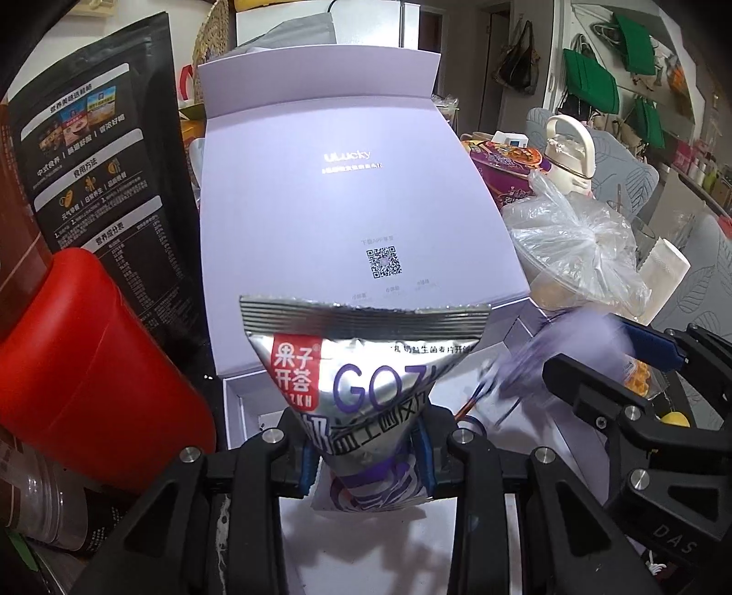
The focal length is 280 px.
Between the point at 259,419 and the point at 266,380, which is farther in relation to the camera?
the point at 259,419

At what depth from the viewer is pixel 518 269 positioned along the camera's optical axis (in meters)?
0.19

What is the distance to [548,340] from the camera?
0.394 feet

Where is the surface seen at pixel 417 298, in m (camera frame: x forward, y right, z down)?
(0.169, 0.032, -0.007)

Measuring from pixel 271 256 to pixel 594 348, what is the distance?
181mm

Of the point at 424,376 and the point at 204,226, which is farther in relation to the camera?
the point at 204,226

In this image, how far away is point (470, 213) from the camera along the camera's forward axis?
19.3 cm

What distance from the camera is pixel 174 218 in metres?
0.15

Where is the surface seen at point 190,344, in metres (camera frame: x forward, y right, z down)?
(0.202, -0.145, 0.029)

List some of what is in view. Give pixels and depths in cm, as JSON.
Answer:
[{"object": "silver foil snack packet", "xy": [363, 366], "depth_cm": 7.2}]

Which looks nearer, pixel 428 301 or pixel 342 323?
pixel 342 323

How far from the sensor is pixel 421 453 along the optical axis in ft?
0.25

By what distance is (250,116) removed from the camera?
0.18 meters

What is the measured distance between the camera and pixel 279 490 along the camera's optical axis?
2.53 inches

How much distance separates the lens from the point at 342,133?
19.2 centimetres

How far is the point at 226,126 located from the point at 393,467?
25.9cm

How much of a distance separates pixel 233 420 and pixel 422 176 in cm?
20.7

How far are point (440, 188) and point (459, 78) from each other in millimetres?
3319
